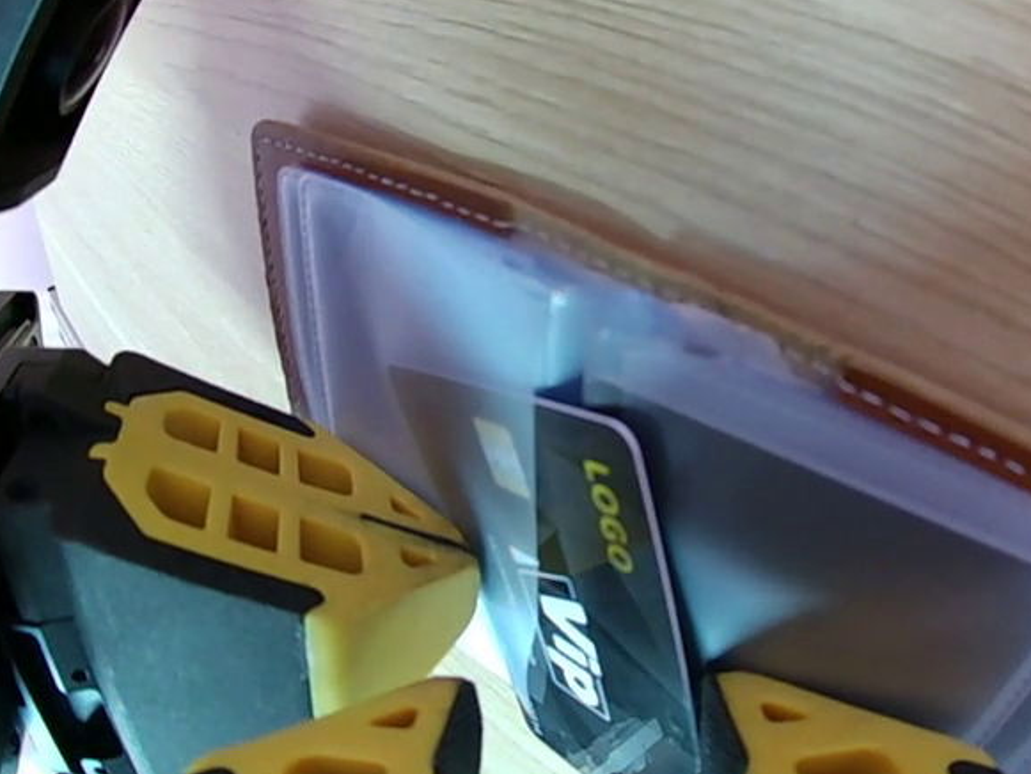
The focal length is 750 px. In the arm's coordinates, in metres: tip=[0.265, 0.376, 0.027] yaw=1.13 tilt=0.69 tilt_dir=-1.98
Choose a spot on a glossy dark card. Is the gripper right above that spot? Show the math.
Glossy dark card: at (600, 561)
Going straight down, the gripper lands at: (638, 665)
Offset right in the picture ≈ -0.007 m
Offset up in the picture ≈ 0.015 m
Picture right, in the arm's axes = (cos(yaw), sin(yaw)) = (cos(1.13), sin(1.13)) = (0.427, 0.904)
Picture up, in the arm's axes = (-sin(yaw), cos(yaw)) = (-0.904, 0.427)
Move = offset right × picture right + offset up × picture up = -0.007 × (0.427, 0.904) + 0.015 × (-0.904, 0.427) = (-0.017, 0.000) m
Goal = tip + move = (0.265, 0.376) + (-0.017, 0.000) = (0.248, 0.376) m
Distance to move = √((-0.017)² + 0.000²) = 0.017 m
Lined up (within 0.02 m)? 0.017 < 0.02, so yes
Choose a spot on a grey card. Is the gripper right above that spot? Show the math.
Grey card: at (440, 437)
Going straight down, the gripper lands at: (638, 665)
Offset right in the picture ≈ -0.041 m
Offset up in the picture ≈ 0.018 m
Picture right, in the arm's axes = (cos(yaw), sin(yaw)) = (cos(1.13), sin(1.13)) = (0.427, 0.904)
Picture up, in the arm's axes = (-sin(yaw), cos(yaw)) = (-0.904, 0.427)
Move = offset right × picture right + offset up × picture up = -0.041 × (0.427, 0.904) + 0.018 × (-0.904, 0.427) = (-0.034, -0.029) m
Goal = tip + move = (0.265, 0.376) + (-0.034, -0.029) = (0.231, 0.347) m
Distance to move = √((-0.034)² + (-0.029)²) = 0.045 m
Lined up (within 0.02 m)? 0.045 ≥ 0.02, so no
